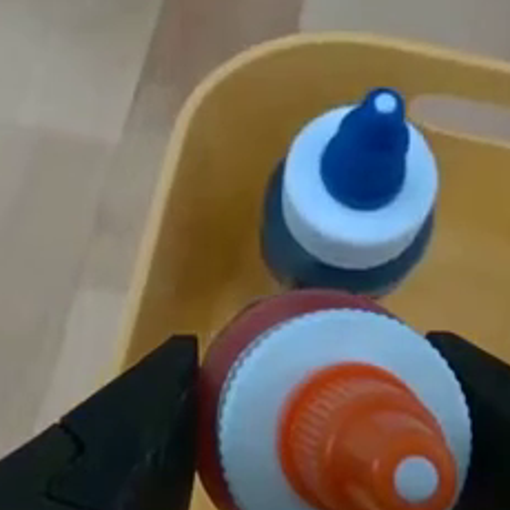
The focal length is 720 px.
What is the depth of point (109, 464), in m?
0.064
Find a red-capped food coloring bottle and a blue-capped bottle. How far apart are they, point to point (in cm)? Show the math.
Red-capped food coloring bottle: pixel (331, 413), depth ≈ 7.1 cm
Blue-capped bottle: pixel (351, 191), depth ≈ 12.2 cm
Difference in the image plane ≈ 2.7 cm
Depth difference = 12.2 - 7.1 = 5.1 cm
Straight-line distance = sqrt(difference in the image plane^2 + depth difference^2) = sqrt(2.7^2 + 5.1^2) = 5.8 cm
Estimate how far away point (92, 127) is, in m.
0.234
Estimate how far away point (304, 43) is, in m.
0.152
